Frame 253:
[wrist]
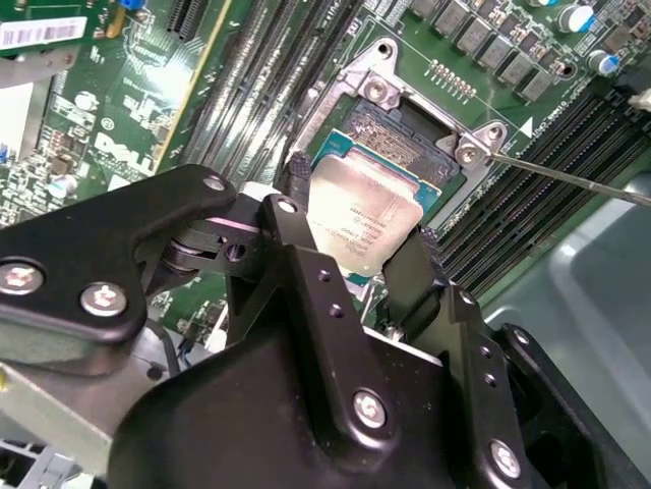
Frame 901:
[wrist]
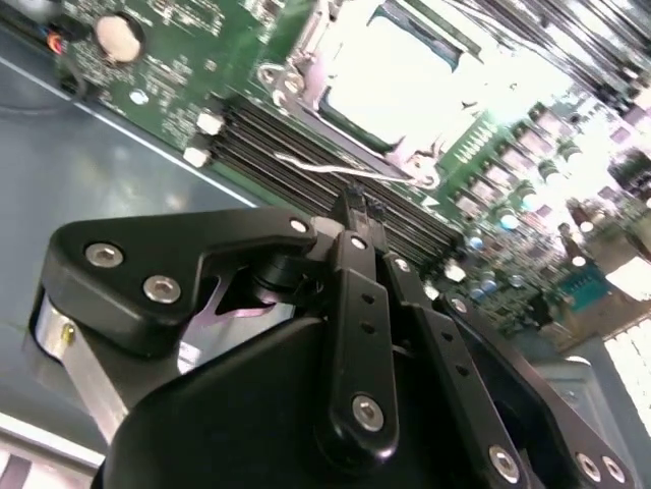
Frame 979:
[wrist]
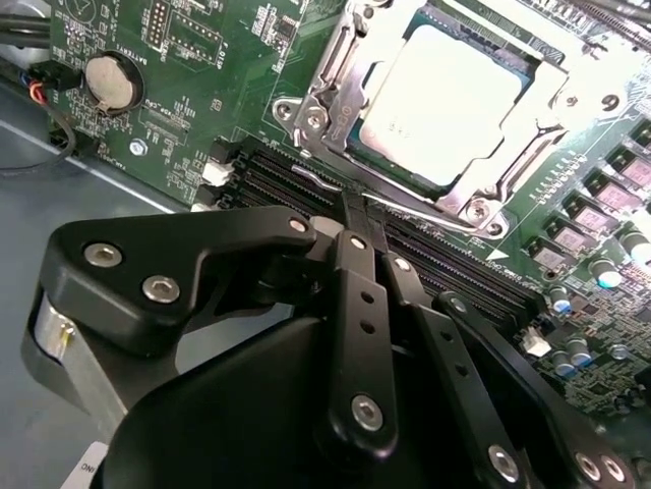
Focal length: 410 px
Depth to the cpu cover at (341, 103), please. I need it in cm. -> 14.0 centimeters.
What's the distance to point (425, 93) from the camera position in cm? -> 13.1 centimeters.
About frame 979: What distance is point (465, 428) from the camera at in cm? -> 6.8 centimeters.
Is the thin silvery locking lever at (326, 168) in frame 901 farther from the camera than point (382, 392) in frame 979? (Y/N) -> Y.
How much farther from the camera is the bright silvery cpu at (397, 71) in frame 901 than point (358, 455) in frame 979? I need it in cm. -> 11.2 centimeters.
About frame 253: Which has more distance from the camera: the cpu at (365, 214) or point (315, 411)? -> The cpu at (365, 214).
